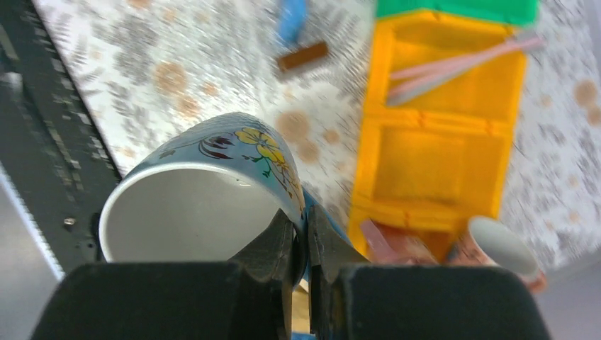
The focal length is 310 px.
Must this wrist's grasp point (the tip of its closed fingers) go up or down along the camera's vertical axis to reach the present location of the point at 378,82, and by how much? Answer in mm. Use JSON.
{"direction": "up", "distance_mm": 133}

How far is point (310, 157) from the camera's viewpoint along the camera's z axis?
42.9 centimetres

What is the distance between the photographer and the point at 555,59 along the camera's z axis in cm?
45.2

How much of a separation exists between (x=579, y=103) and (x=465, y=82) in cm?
19.4

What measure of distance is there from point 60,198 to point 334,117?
1.238ft

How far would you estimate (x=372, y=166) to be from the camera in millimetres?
394

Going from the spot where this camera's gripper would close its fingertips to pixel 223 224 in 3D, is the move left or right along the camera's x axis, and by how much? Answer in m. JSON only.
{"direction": "left", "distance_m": 0.046}

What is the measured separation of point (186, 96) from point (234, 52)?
0.283 feet

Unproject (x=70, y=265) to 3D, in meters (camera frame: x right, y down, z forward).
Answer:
(-0.311, 0.122, 0.405)

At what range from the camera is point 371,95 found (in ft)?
1.292

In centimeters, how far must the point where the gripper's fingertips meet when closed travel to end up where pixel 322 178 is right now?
28.6

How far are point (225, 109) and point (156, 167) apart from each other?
1.052ft

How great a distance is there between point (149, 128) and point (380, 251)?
0.326m

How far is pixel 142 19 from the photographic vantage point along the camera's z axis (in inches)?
15.12

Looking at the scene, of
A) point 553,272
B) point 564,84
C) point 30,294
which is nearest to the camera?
point 30,294

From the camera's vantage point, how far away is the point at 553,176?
474mm

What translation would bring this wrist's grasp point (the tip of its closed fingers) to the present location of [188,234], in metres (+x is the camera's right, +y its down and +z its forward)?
(-0.061, 0.014, 0.015)

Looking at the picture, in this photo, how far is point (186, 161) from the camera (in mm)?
104

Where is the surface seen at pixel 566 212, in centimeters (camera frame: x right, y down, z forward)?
(42.0, 6.2, 48.4)

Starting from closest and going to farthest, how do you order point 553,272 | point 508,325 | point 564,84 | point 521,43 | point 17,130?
point 508,325
point 521,43
point 17,130
point 564,84
point 553,272

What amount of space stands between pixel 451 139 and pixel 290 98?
0.789ft

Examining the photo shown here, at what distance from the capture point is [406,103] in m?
0.430

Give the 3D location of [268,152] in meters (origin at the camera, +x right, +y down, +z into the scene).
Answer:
(-0.015, -0.009, 0.136)

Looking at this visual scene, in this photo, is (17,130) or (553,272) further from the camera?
(553,272)

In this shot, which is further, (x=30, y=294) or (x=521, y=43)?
(x=30, y=294)

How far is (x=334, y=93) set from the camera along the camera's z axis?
422mm

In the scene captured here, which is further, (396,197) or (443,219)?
(396,197)
